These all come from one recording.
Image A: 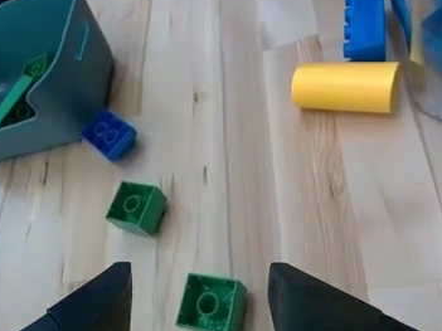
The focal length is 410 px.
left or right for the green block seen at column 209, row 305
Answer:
Right
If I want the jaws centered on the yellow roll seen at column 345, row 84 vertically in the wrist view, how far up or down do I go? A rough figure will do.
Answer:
43 mm up
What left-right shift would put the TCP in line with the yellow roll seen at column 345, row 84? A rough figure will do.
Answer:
101 mm right
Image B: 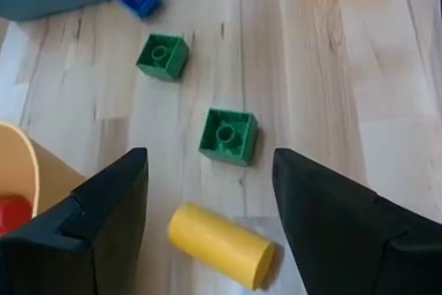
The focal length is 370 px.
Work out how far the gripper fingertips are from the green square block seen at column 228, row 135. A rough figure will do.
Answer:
Around 156 mm
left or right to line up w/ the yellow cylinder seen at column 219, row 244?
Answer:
Right
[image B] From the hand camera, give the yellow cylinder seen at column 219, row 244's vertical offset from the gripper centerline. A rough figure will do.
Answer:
99 mm down
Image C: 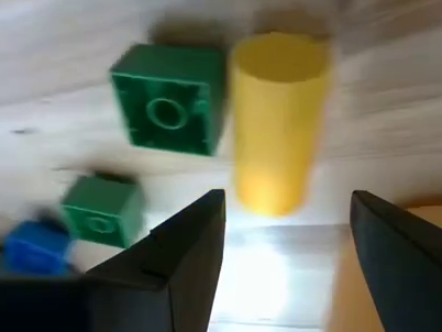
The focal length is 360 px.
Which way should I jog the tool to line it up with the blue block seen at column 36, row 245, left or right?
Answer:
Left
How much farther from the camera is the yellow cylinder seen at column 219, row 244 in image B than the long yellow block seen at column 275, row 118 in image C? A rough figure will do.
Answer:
114 mm
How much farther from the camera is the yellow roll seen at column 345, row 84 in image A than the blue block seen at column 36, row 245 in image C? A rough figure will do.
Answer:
39 mm
